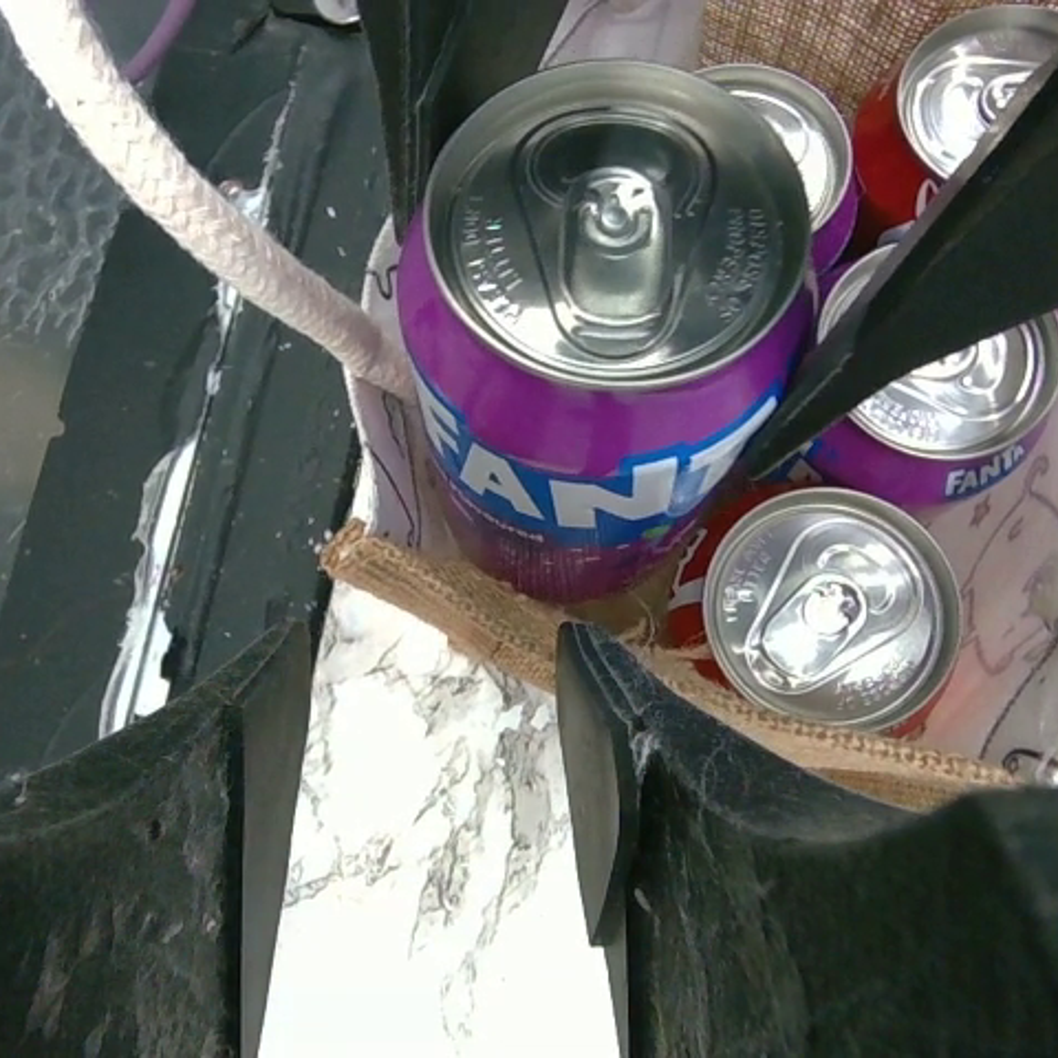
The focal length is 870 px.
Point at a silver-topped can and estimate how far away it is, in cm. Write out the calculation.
Location: (834, 622)
Endpoints: (705, 581), (960, 632)
Span in the image = √((960 − 705)² + (632 − 581)²) = 260 px
Physical span ≈ 5.4 cm
Distance from the camera = focal length × physical span / span in the image = 870 × 5.4 / 260 = 18.1 cm
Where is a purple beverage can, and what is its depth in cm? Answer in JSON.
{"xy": [605, 303], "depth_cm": 11.9}
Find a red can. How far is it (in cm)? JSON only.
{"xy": [922, 120], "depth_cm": 20.6}
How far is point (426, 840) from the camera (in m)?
0.299
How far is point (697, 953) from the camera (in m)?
0.066
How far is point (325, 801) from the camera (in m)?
0.306
